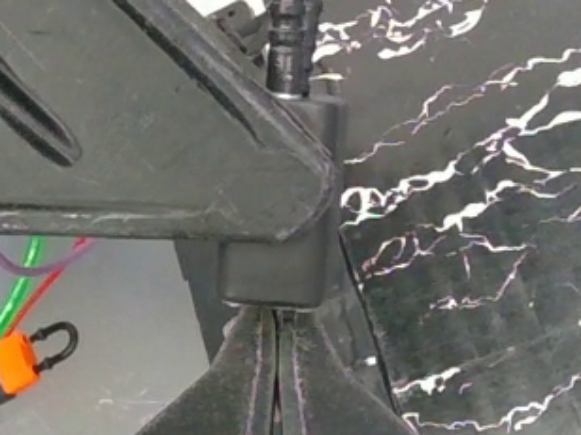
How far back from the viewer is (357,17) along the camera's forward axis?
62.2 cm

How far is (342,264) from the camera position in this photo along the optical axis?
0.571 m

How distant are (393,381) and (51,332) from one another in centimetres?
27.9

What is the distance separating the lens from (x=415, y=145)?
0.574 m

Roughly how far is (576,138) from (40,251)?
425 mm

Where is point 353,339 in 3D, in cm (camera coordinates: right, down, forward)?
(4.2, 8.3, 55.5)

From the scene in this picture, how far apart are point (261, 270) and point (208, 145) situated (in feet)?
0.068

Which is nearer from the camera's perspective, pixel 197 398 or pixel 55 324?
pixel 197 398

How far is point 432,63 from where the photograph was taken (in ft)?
1.925

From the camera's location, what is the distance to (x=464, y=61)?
22.74 inches

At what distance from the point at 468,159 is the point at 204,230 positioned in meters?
0.466

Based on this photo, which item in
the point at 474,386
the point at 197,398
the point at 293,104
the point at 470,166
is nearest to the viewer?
the point at 197,398

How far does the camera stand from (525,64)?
1.833 ft

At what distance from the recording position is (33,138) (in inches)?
4.32

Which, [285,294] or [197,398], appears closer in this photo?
[197,398]

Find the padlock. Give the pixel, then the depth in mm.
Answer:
[272, 266], 119 mm

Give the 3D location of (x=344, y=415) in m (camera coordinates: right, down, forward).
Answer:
(0.006, 0.022, 0.091)

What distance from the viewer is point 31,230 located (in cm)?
11.1
